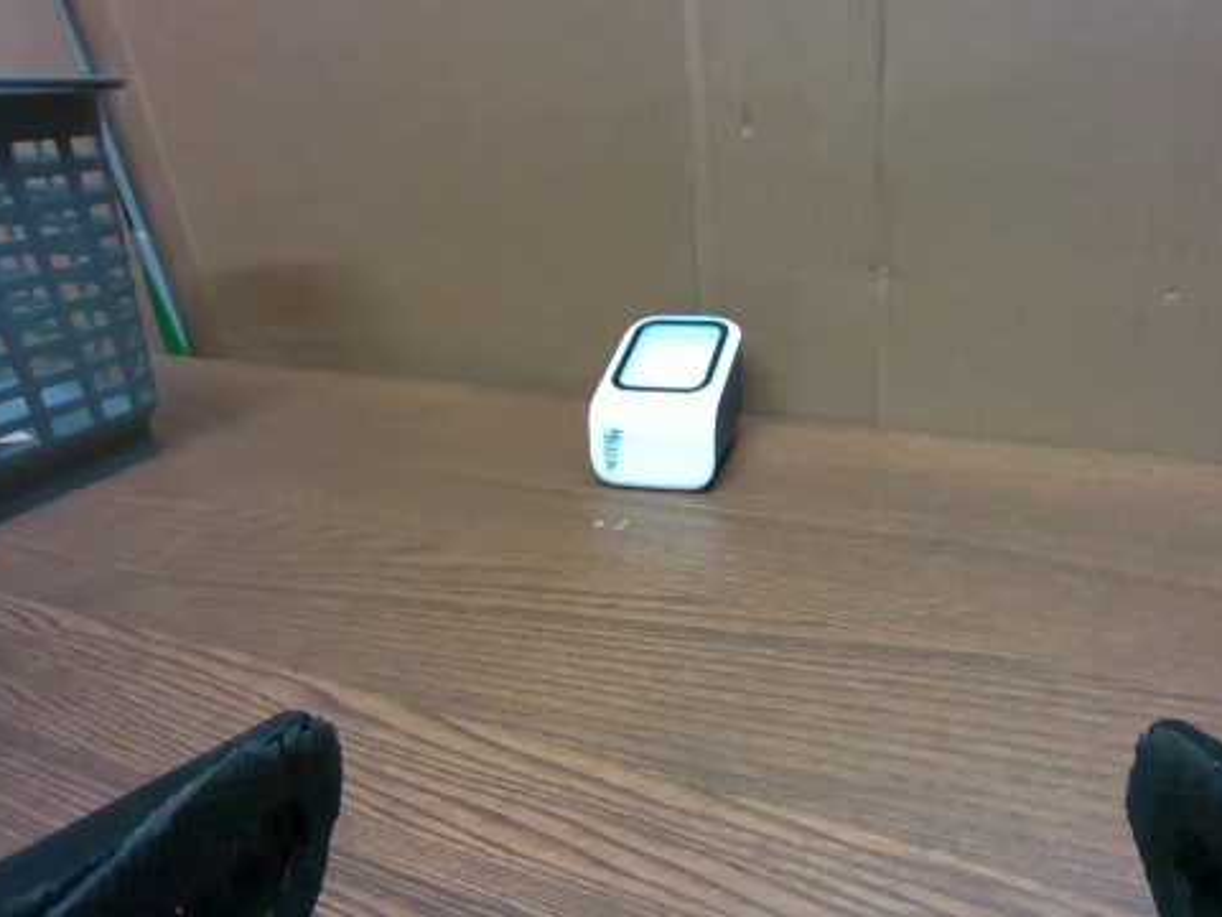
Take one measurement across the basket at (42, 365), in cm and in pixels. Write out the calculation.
Physical span ~ 26.7 cm
Edges: (43, 80), (43, 472)
Span in the image = 472 - 80 = 392 px
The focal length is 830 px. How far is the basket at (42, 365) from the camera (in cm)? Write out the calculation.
Depth = focal length * physical span / span in the image = 830 * 26.7 / 392 = 56.5 cm
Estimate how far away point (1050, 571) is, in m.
0.458
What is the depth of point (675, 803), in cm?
32.5
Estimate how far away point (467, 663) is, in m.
0.410
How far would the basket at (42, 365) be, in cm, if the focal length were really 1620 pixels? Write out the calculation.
Depth = focal length * physical span / span in the image = 1620 * 26.7 / 392 = 110.3 cm
